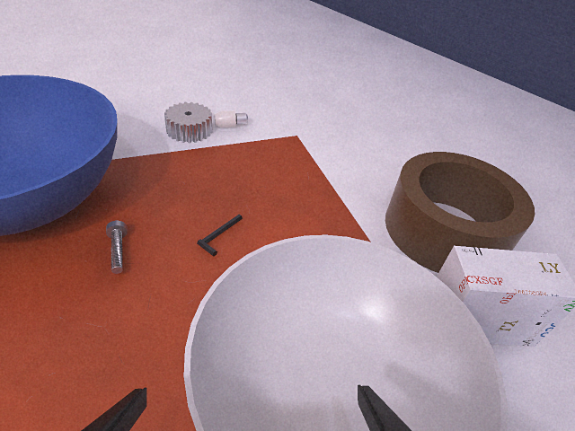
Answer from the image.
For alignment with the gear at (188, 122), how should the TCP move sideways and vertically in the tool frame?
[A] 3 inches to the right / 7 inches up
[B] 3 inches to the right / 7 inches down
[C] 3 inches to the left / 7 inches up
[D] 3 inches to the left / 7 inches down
C
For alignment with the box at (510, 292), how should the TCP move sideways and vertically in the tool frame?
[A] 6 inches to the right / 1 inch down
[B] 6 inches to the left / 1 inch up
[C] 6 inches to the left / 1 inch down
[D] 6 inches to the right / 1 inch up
D
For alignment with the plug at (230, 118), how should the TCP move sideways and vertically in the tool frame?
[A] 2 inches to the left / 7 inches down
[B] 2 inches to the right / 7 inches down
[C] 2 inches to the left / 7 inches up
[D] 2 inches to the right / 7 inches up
C
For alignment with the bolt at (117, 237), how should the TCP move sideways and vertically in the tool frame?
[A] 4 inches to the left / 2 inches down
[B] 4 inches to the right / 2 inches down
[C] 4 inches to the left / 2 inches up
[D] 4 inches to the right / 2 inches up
C
